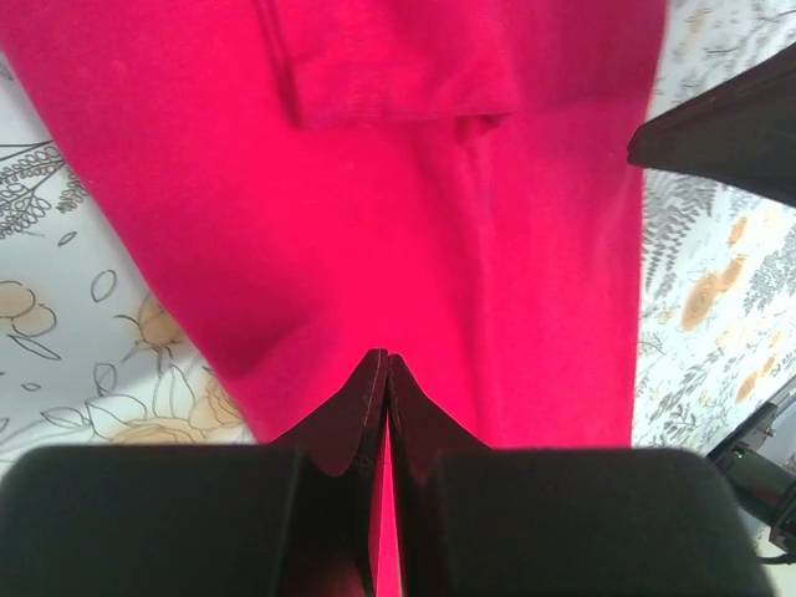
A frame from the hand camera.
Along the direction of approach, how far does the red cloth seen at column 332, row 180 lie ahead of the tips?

around 47 mm

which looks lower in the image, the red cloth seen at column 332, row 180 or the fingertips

the fingertips

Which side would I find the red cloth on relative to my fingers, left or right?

left

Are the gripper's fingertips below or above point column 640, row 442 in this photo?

above

